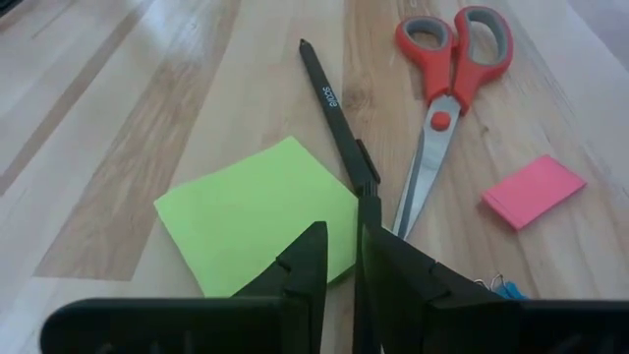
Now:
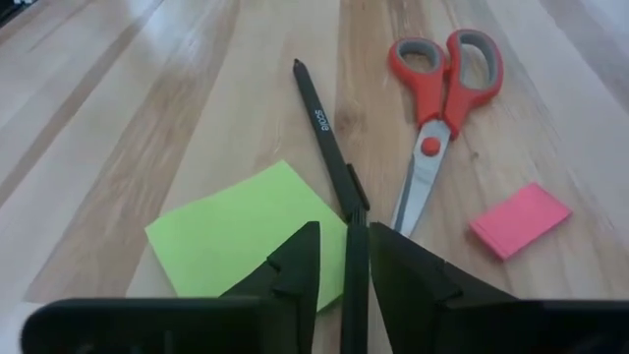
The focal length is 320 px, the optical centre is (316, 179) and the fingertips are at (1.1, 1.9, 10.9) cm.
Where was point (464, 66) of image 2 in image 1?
[472, 43]
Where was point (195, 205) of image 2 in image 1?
[204, 179]
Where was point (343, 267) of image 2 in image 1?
[355, 239]
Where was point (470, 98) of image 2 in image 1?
[479, 74]
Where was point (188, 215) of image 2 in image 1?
[197, 189]
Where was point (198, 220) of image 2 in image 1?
[207, 194]
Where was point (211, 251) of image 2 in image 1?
[222, 223]
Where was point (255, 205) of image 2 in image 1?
[264, 179]
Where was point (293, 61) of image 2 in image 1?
[299, 41]
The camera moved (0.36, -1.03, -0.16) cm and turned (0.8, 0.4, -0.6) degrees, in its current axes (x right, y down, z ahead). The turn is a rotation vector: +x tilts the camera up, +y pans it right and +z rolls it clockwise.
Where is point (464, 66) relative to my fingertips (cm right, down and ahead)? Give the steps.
Match in image 1: (472, 43)
Lens distortion: small
Corrected for the turn = (472, 43) rotated by (-0.8, -0.4, 0.6) degrees = (470, 50)
Parallax in y = 50 − 66 = -16 px
Pixels from centre = 50 − 179 = -129 px
Depth = (focal length × move down − pixels from centre × move ahead) / parallax = (320 × (-1.03) − (-129) × (-0.16)) / (-16) = (-329.6 − 20.64) / (-16) = -350.24 / (-16) = 21.9 cm
Right of the camera = (x − centre x) × depth / focal length = (464 − 316) × 21.9 / 320 = 10.1 cm
Down from the camera = (y − centre y) × depth / focal length = (66 − 179) × 21.9 / 320 = -7.7 cm
From the fingertips = (right, down, depth) − fingertips = (10.1, -7.7, 21.9) − (1.1, 1.9, 10.9) = (9.0, -9.6, 11.0) cm
Between the fingers? no
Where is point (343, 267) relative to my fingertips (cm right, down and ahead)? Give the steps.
Match in image 1: (355, 239)
Lens distortion: small
Corrected for the turn = (355, 239) rotated by (-0.8, -0.4, 0.6) degrees = (352, 244)
Parallax in y = 244 − 267 = -23 px
Pixels from centre = 244 − 179 = 65 px
Depth = (focal length × move down − pixels from centre × move ahead) / parallax = (320 × (-1.03) − 65 × (-0.16)) / (-23) = (-329.6 − (-10.4)) / (-23) = -319.2 / (-23) = 13.9 cm
Right of the camera = (x − centre x) × depth / focal length = (343 − 316) × 13.9 / 320 = 1.2 cm
Down from the camera = (y − centre y) × depth / focal length = (267 − 179) × 13.9 / 320 = 3.8 cm
From the fingertips = (right, down, depth) − fingertips = (1.2, 3.8, 13.9) − (1.1, 1.9, 10.9) = (0.1, 1.9, 3.0) cm
Between the fingers? no
